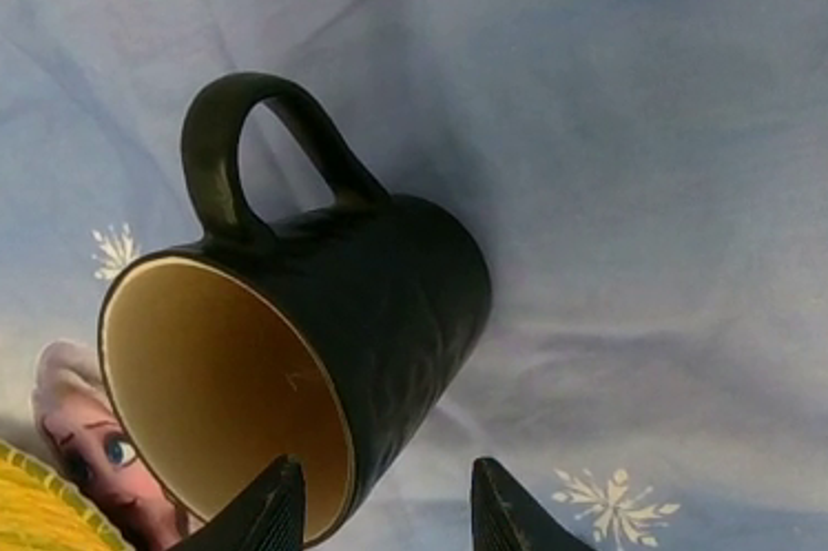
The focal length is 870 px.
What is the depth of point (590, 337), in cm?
20.9
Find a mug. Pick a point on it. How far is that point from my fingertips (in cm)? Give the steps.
Where the fingertips would meet: at (383, 469), depth: about 14.9 cm
Mug: at (304, 337), depth: about 15.7 cm
Forward = object depth - fingertip depth = 15.7 - 14.9 = 0.8 cm
Right of the fingertips: about -1.4 cm
Down from the fingertips: about -2.3 cm
Total distance = sqrt(forward^2 + right^2 + down^2) = sqrt(0.8^2 + (-1.4)^2 + (-2.3)^2) = 2.8 cm
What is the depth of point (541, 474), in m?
0.233
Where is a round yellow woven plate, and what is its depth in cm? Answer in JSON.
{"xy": [25, 543], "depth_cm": 41.8}
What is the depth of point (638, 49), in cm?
17.5
